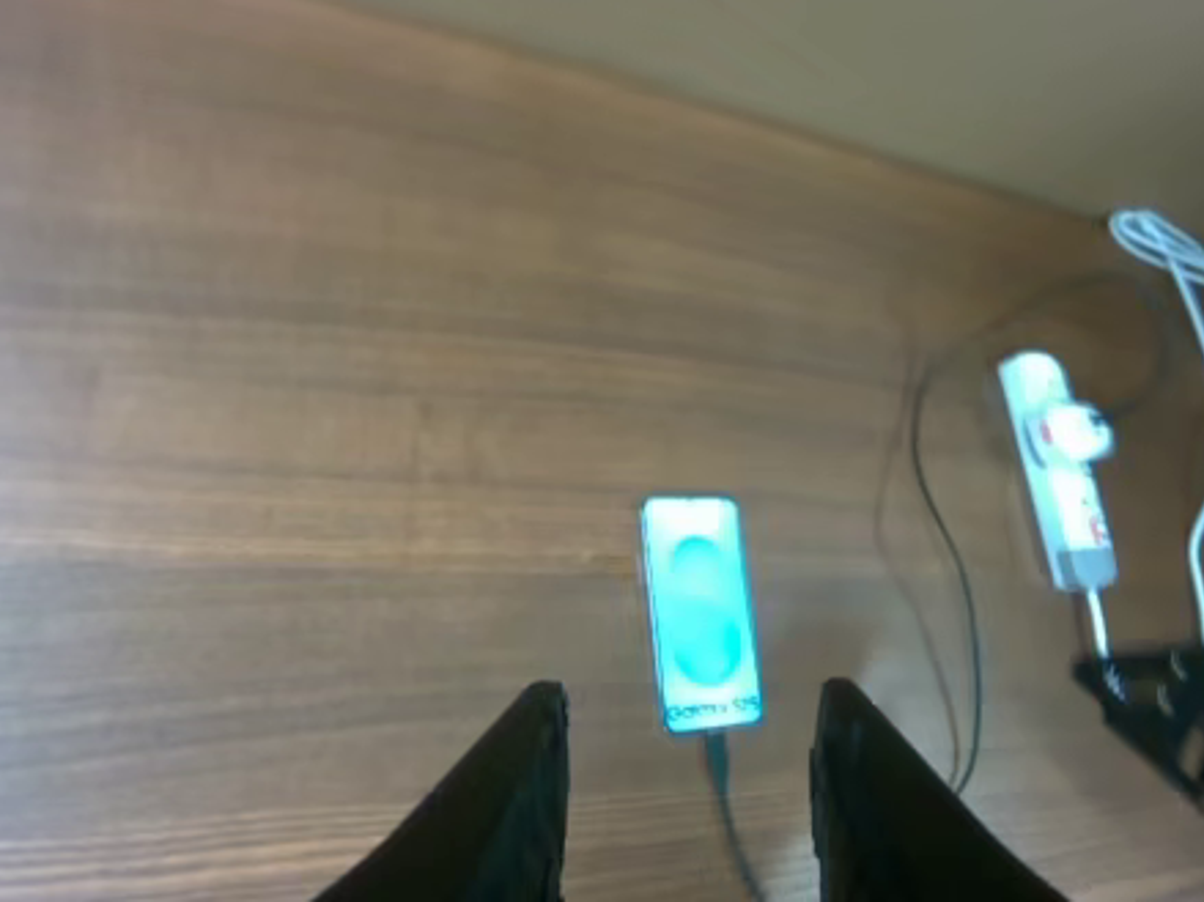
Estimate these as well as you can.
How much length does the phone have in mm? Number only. 142
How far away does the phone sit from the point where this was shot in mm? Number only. 576
